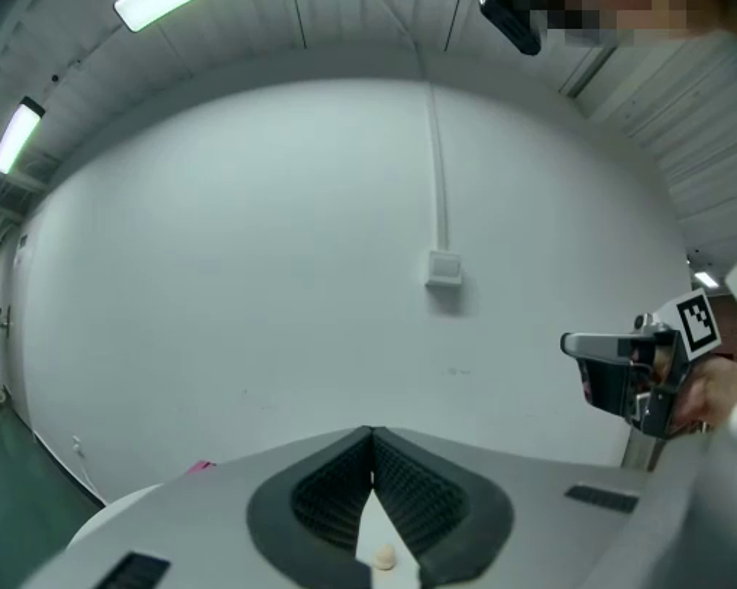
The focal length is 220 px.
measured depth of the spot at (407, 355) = 542mm
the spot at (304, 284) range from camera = 571mm
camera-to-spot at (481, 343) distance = 549mm
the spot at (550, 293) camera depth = 578mm
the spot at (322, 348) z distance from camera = 542mm
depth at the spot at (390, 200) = 616mm
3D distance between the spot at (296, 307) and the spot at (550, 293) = 766mm
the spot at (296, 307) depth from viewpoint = 560mm
